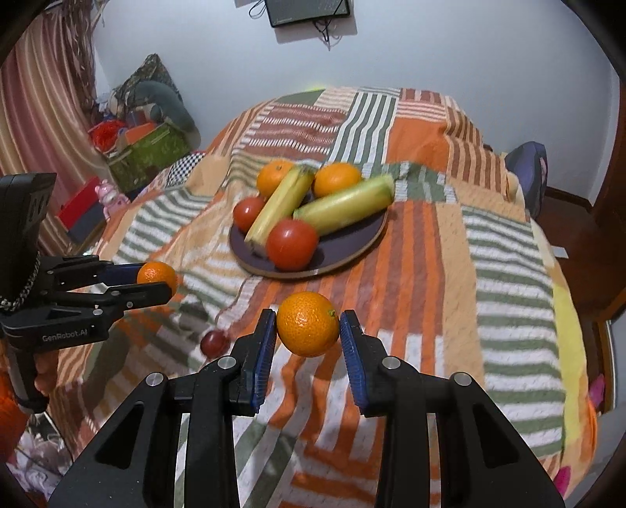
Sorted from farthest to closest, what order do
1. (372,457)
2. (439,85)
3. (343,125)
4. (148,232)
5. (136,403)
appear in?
(439,85)
(343,125)
(148,232)
(372,457)
(136,403)

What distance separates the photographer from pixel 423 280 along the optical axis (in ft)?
0.65

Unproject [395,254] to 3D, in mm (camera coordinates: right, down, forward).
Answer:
(87, -4, 225)

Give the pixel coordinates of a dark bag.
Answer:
(526,168)

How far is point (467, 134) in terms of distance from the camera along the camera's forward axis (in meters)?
0.39

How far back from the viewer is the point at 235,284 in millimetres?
241

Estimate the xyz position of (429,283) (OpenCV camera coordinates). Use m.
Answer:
(0.108, 0.021, 0.193)

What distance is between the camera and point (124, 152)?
1.06m

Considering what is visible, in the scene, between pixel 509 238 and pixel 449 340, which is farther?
pixel 509 238

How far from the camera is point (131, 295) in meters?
0.14

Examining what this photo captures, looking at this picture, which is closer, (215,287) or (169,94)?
(215,287)

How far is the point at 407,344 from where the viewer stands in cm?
16.7

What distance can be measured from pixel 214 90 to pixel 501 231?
1575mm

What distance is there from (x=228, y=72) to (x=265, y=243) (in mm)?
1396

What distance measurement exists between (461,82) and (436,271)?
1263 mm

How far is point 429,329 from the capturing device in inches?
6.77

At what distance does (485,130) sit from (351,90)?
3.306 ft

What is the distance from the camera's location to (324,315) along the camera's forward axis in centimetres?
11.1
